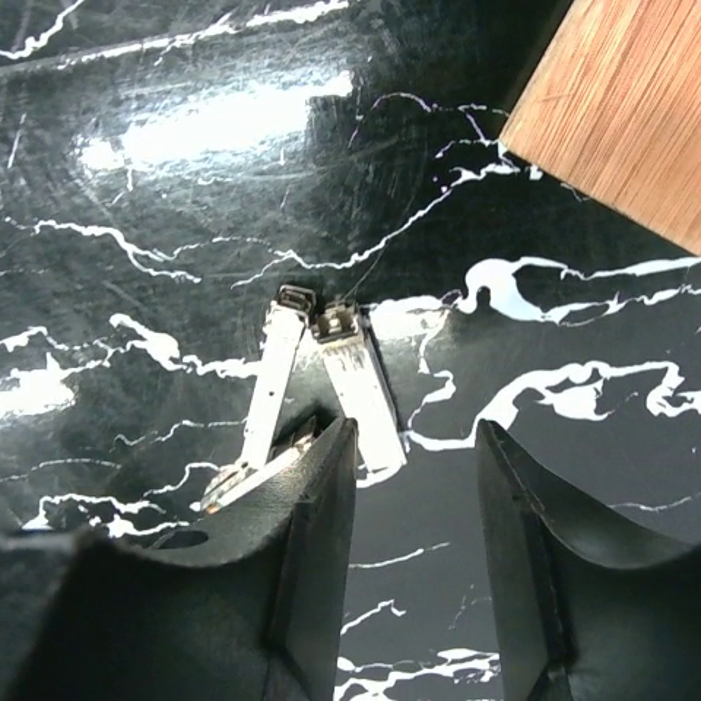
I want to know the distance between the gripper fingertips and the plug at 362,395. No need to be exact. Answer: Approx. 3 cm.
